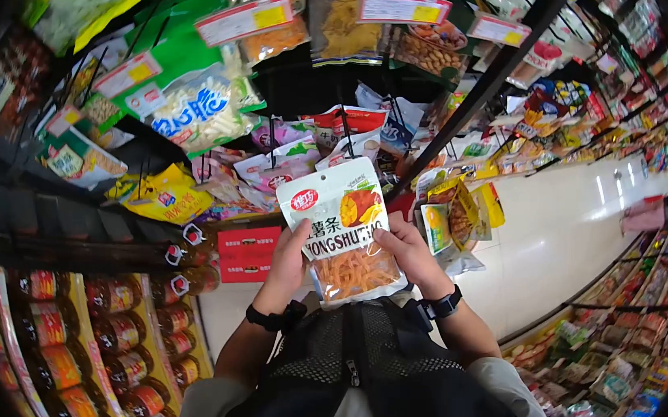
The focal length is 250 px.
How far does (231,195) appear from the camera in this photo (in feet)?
2.648

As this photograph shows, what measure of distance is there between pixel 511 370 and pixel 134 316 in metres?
1.245

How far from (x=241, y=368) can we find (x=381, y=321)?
0.242 m

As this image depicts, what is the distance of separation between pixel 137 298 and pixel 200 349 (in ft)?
1.750

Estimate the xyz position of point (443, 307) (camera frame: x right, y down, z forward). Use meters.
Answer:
(0.181, 0.166, 0.364)

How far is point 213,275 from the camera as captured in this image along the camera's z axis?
127.8 cm

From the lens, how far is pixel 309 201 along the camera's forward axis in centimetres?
38.5

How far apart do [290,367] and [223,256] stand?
1051 millimetres

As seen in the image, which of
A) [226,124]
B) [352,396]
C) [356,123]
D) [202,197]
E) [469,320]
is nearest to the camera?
[352,396]

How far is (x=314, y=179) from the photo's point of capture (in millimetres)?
384

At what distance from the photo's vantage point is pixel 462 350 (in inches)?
12.86

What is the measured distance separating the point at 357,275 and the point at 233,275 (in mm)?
927

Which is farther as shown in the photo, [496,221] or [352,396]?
[496,221]

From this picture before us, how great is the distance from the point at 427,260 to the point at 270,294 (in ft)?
0.829

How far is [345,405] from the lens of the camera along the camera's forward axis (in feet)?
0.626

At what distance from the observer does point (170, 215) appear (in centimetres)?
80.7

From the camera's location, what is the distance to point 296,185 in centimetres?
38.6

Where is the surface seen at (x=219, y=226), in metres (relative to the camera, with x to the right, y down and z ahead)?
(-0.610, 0.100, 1.231)

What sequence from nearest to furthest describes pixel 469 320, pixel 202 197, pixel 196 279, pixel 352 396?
1. pixel 352 396
2. pixel 469 320
3. pixel 202 197
4. pixel 196 279

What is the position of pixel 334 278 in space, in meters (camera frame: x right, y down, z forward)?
(0.001, 0.112, 0.392)

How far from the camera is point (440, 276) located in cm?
36.7
